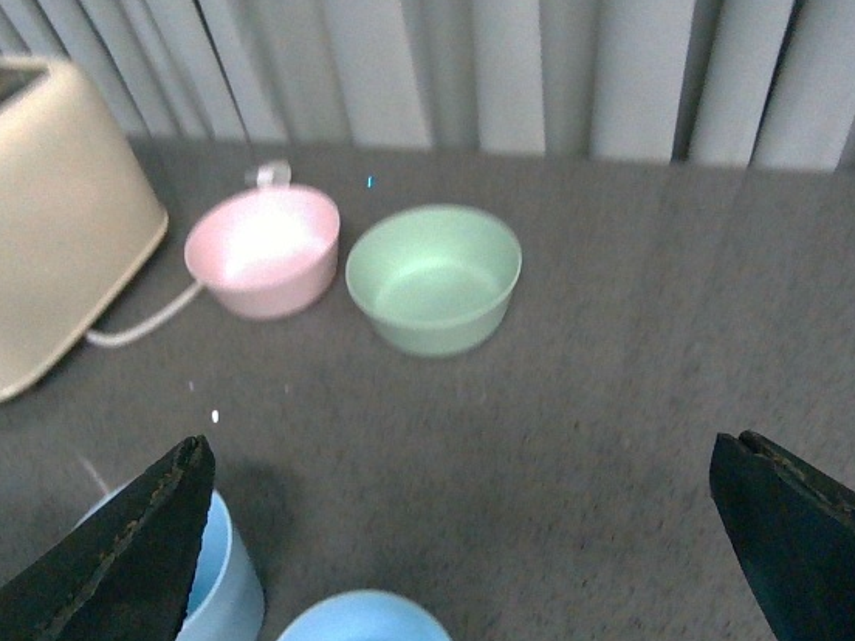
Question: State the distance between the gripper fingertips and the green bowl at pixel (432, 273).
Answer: The fingertips are 367 millimeters from the green bowl at pixel (432, 273).

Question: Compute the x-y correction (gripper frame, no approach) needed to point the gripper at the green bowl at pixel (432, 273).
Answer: To line the gripper up with the green bowl at pixel (432, 273) in its own frame, it should move 19 millimeters right and 139 millimeters down.

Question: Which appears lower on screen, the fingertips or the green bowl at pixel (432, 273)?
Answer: The fingertips are lower in the picture.

